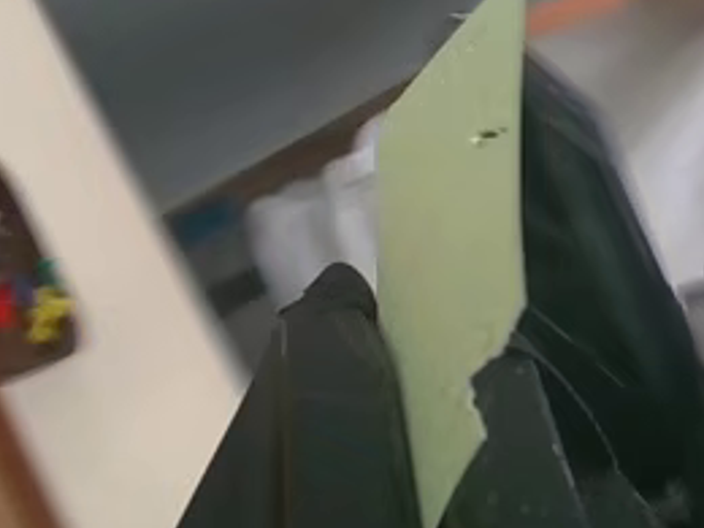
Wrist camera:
* **3D dist the surface at (510, 245) to the surface at (20, 282):** 12.8 in
* **3D dist the surface at (296, 448) to the surface at (697, 136):** 25.7 in
* **3D dist the surface at (618, 521) to the surface at (345, 347):** 0.9 in
* **viewer distance to the surface at (510, 245):** 2.9 in
* **the surface at (296, 448) depth estimate:** 2.7 in
* **the surface at (618, 521) observed depth:** 2.7 in
* **the surface at (697, 136) distance from lens:** 26.6 in
* **estimated depth of the surface at (347, 209):** 29.3 in
